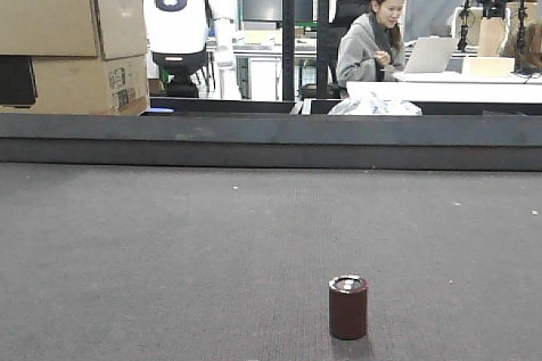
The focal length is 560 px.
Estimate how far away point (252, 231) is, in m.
0.633
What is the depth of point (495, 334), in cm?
43.8
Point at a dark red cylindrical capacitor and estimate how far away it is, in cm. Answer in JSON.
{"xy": [350, 306], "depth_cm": 41.6}
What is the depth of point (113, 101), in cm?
93.8
